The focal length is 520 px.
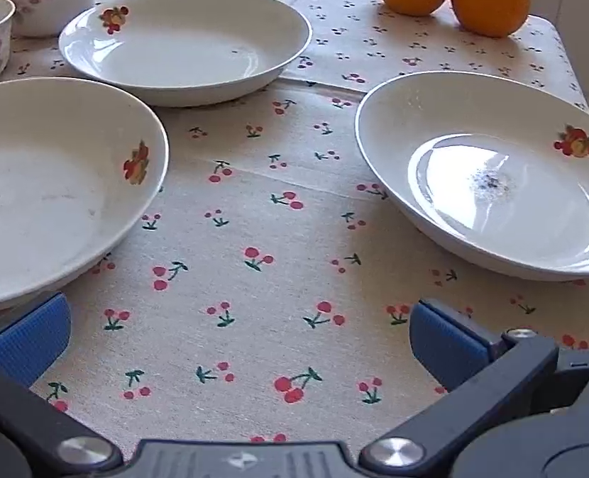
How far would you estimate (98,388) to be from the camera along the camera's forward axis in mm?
183

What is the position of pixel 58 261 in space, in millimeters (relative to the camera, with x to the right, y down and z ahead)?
(-104, 12, 219)

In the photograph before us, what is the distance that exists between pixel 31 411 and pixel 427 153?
0.277 meters

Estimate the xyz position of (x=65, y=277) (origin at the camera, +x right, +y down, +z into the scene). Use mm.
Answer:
(-83, 16, 182)

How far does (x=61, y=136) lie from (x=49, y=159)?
0.055 feet

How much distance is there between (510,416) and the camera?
0.238 feet

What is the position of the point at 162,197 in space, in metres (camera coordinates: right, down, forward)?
(-0.067, -0.021, 0.263)

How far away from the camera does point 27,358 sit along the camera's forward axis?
0.318ft

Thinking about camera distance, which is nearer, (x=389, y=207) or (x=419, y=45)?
(x=389, y=207)

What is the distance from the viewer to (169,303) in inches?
8.56

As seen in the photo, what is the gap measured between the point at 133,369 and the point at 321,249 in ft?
0.336

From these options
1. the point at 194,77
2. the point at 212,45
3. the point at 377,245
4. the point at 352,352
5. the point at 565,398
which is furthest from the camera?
the point at 212,45

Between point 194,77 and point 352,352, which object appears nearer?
point 352,352

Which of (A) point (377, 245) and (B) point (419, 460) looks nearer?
(B) point (419, 460)

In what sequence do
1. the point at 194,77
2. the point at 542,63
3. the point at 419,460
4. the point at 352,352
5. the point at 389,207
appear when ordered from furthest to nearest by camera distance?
the point at 542,63 → the point at 194,77 → the point at 389,207 → the point at 352,352 → the point at 419,460

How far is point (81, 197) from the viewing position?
251mm

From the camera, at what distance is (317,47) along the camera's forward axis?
0.408 m

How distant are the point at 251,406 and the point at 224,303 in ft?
0.163

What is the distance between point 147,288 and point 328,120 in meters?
0.169

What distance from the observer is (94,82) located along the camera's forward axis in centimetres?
28.0

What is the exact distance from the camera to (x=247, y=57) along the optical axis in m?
0.378

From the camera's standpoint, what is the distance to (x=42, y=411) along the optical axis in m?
0.062

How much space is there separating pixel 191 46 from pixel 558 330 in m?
0.331
